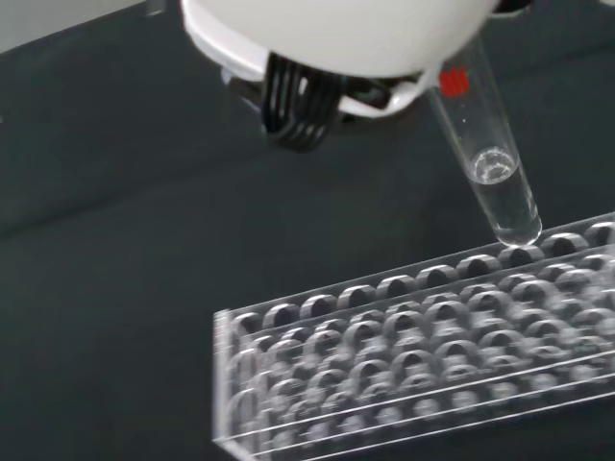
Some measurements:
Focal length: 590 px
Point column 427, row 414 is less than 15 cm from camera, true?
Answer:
No.
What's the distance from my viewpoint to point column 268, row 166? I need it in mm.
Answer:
531
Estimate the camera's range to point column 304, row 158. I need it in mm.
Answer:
524
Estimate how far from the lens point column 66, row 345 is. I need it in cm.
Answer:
48.3
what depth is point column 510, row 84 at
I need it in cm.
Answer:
50.2
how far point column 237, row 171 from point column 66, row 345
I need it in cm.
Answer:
20.6
